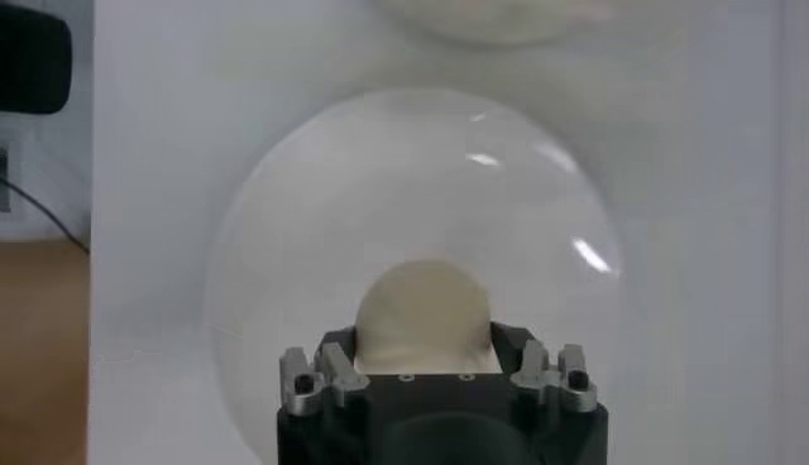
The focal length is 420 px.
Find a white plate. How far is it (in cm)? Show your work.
Position in the image: (417, 164)
Edge pixels: (204, 300), (608, 225)
Apparent size = √((608 − 204)² + (300 − 225)²) = 411 px
Physical size ≈ 30.0 cm
Distance = focal length × physical size / apparent size = 420 × 30.0 / 411 = 30.7 cm
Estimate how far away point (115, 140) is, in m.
0.278
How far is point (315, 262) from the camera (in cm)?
30.1
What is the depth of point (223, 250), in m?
0.270
